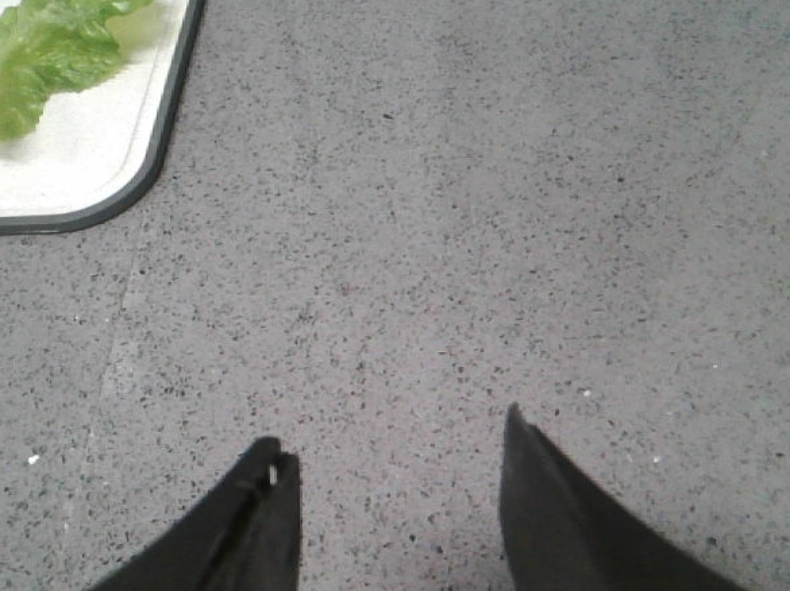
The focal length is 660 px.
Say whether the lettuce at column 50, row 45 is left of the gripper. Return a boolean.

true

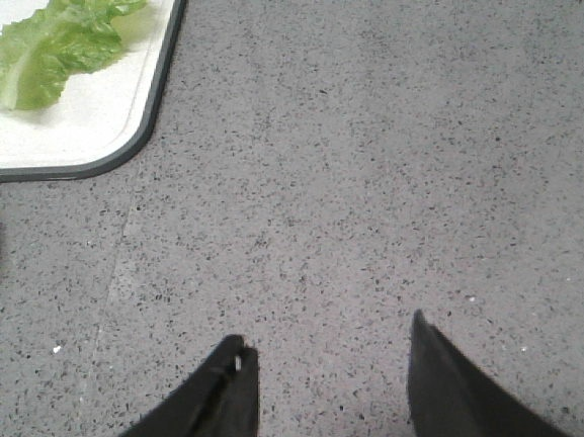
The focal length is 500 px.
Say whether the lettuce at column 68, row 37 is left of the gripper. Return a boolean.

true

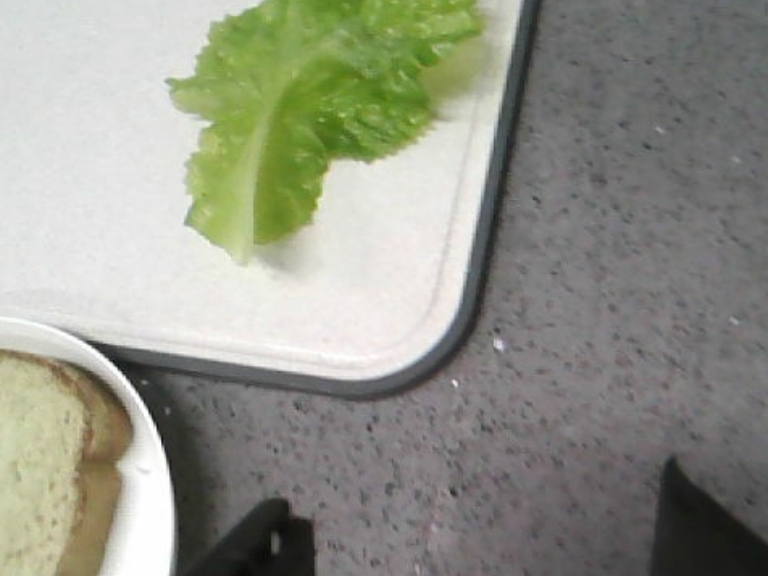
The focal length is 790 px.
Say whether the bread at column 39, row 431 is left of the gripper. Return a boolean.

true

